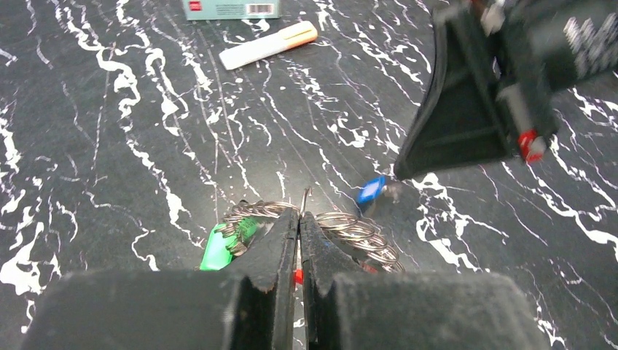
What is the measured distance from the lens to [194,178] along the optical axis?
0.970ft

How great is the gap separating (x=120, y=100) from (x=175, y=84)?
0.190ft

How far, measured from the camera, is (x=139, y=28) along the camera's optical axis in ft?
1.20

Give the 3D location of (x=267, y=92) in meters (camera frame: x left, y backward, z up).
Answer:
(0.039, -0.345, 0.094)

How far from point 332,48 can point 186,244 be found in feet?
0.91

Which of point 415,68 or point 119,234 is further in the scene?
point 415,68

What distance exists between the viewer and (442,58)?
0.18 meters

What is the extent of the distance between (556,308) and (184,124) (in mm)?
387

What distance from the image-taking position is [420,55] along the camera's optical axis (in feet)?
1.28

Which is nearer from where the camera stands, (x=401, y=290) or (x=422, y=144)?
(x=401, y=290)

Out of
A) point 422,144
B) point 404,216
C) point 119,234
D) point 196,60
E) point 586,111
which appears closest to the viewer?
point 422,144

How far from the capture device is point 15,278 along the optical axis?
0.810 ft

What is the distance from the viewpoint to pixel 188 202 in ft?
0.94

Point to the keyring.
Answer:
(356, 232)

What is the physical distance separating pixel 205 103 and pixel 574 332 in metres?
0.40

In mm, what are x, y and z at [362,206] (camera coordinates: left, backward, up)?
(-56, -299, -27)

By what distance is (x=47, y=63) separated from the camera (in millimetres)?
334

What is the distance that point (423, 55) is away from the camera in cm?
39.1
